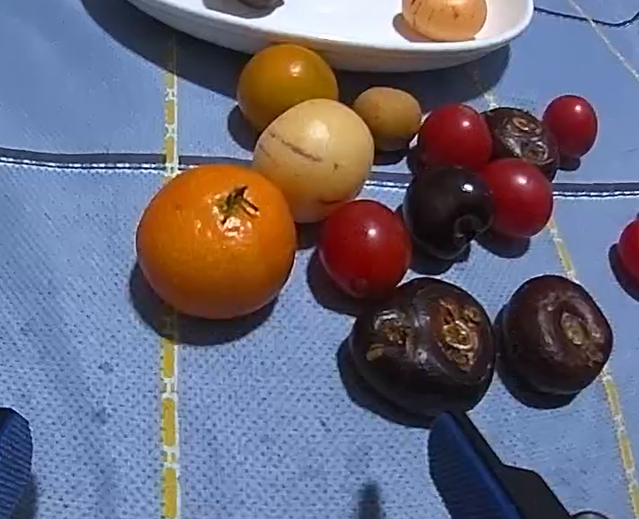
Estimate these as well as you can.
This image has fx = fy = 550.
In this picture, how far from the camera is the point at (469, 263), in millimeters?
About 197 mm.
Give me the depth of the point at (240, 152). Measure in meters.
It's roughly 0.205 m from the lens.
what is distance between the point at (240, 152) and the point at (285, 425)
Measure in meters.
My estimate is 0.105 m.
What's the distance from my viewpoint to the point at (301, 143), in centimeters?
16.1 cm.
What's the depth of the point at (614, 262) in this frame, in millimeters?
Maybe 217 mm.
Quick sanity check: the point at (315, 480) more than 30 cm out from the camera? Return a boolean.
false
